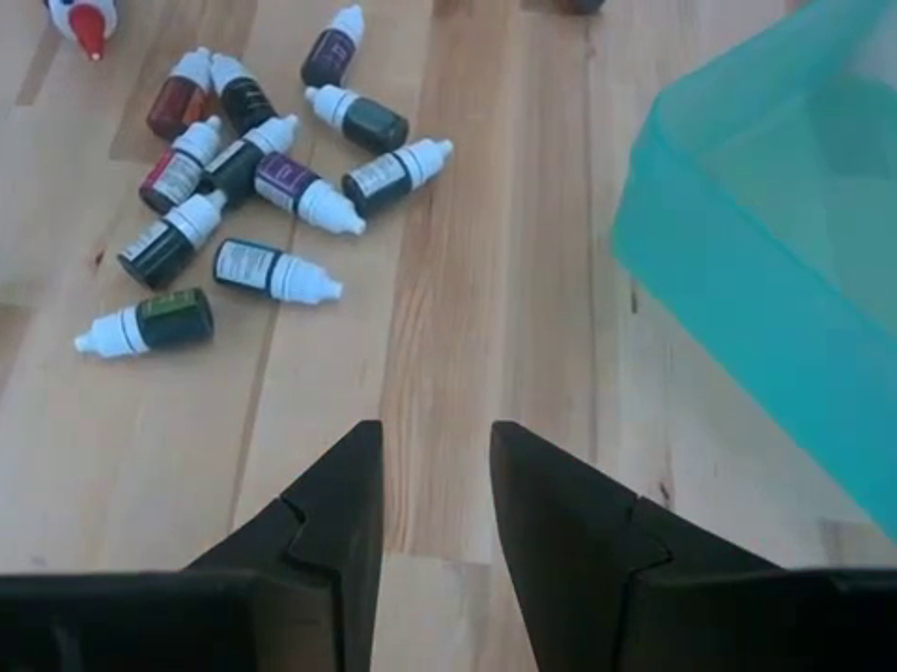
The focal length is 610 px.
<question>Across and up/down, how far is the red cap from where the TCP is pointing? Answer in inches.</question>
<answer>Move the gripper 5.5in to the left and 3.3in up.</answer>
